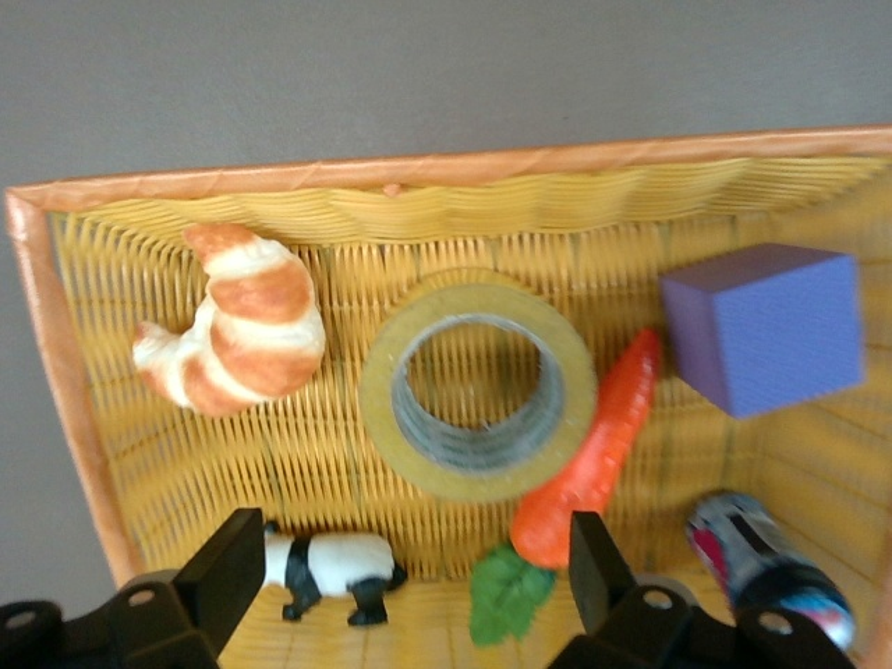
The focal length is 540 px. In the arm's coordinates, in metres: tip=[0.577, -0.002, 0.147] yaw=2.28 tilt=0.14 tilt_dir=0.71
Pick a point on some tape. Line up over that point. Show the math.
Tape: pixel (478, 385)
Spot straight below the gripper: (431, 391)
Gap right in the picture ≈ 0.026 m
Gap up in the picture ≈ 0.003 m
Picture right, in the arm's axes = (cos(yaw), sin(yaw)) = (cos(2.28), sin(2.28)) = (-0.651, 0.759)
Picture up, in the arm's axes = (-sin(yaw), cos(yaw)) = (-0.759, -0.651)
Move = gap right × picture right + gap up × picture up = 0.026 × (-0.651, 0.759) + 0.003 × (-0.759, -0.651) = (-0.019, 0.018) m
Target = tip + move = (0.577, -0.002) + (-0.019, 0.018) = (0.558, 0.016) m
Length of the move = √((-0.019)² + 0.018²) = 0.026 m
Already lined up (within 0.02 m)? 0.026 ≥ 0.02, so no
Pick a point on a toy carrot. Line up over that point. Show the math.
Toy carrot: pixel (595, 455)
Spot straight below the gripper: (431, 391)
Gap right in the picture ≈ 0.086 m
Gap up in the picture ≈ -0.027 m
Picture right, in the arm's axes = (cos(yaw), sin(yaw)) = (cos(2.28), sin(2.28)) = (-0.651, 0.759)
Picture up, in the arm's axes = (-sin(yaw), cos(yaw)) = (-0.759, -0.651)
Move = gap right × picture right + gap up × picture up = 0.086 × (-0.651, 0.759) + (-0.027) × (-0.759, -0.651) = (-0.035, 0.083) m
Target = tip + move = (0.577, -0.002) + (-0.035, 0.083) = (0.542, 0.081) m
Length of the move = √((-0.035)² + 0.083²) = 0.090 m
Already lined up (within 0.02 m)? 0.090 ≥ 0.02, so no
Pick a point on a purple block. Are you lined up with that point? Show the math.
Purple block: pixel (763, 326)
Spot straight below the gripper: (431, 391)
Gap right in the picture ≈ 0.147 m
Gap up in the picture ≈ 0.048 m
Picture right, in the arm's axes = (cos(yaw), sin(yaw)) = (cos(2.28), sin(2.28)) = (-0.651, 0.759)
Picture up, in the arm's axes = (-sin(yaw), cos(yaw)) = (-0.759, -0.651)
Move = gap right × picture right + gap up × picture up = 0.147 × (-0.651, 0.759) + 0.048 × (-0.759, -0.651) = (-0.132, 0.080) m
Target = tip + move = (0.577, -0.002) + (-0.132, 0.080) = (0.445, 0.078) m
Length of the move = √((-0.132)² + 0.080²) = 0.154 m
Lined up (within 0.02 m)? 0.154 ≥ 0.02, so no
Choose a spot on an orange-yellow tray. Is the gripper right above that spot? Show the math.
Orange-yellow tray: pixel (418, 174)
Spot straight below the gripper: (431, 391)
Gap right in the picture ≈ 0.000 m
Gap up in the picture ≈ 0.113 m
Picture right, in the arm's axes = (cos(yaw), sin(yaw)) = (cos(2.28), sin(2.28)) = (-0.651, 0.759)
Picture up, in the arm's axes = (-sin(yaw), cos(yaw)) = (-0.759, -0.651)
Move = gap right × picture right + gap up × picture up = 0.000 × (-0.651, 0.759) + 0.113 × (-0.759, -0.651) = (-0.086, -0.074) m
Target = tip + move = (0.577, -0.002) + (-0.086, -0.074) = (0.491, -0.076) m
Length of the move = √((-0.086)² + (-0.074)²) = 0.113 m
Lined up (within 0.02 m)? 0.113 ≥ 0.02, so no
